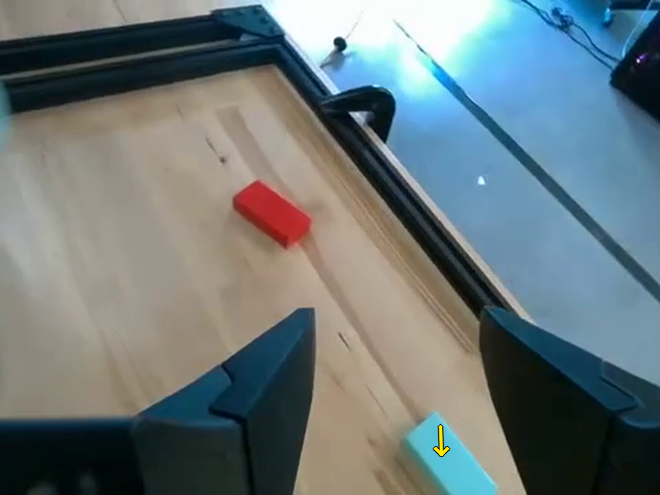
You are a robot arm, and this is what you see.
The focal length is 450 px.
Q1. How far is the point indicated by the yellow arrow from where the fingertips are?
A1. Around 222 millimeters to the point indicated by the yellow arrow.

